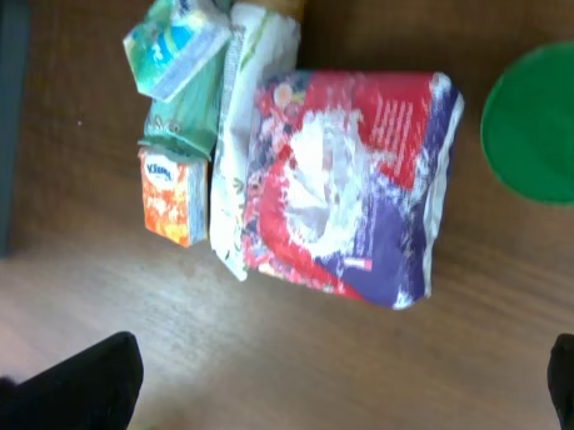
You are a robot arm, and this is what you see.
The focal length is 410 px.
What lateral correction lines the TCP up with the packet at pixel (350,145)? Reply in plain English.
It comes to 0.2 inches to the right.

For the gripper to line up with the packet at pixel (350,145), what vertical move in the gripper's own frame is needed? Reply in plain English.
Target offset 0.4 inches up.

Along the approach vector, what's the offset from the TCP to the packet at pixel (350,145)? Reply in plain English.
Still 5.7 inches.

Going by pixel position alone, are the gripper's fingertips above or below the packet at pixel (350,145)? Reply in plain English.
The gripper's fingertips appear below the packet at pixel (350,145) in the photo.

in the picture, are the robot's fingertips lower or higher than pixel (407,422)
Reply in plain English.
In the picture, the robot's fingertips appear higher than pixel (407,422).

